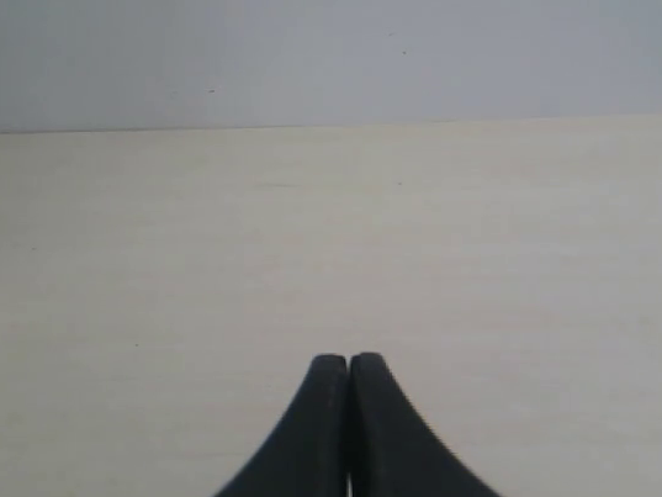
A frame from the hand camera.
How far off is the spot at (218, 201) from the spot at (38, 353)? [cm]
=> 20.8 centimeters.
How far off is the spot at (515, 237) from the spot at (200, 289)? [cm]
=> 25.1 centimeters.
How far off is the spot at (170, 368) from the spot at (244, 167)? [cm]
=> 27.7 centimeters.
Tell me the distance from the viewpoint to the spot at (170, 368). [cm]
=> 37.9 centimeters.
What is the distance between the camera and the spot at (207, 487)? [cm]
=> 31.1 centimeters.
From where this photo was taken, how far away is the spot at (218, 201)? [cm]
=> 55.0 centimeters.
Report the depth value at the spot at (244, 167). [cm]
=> 60.8 centimeters.
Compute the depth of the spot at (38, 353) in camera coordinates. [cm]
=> 39.4 centimeters.
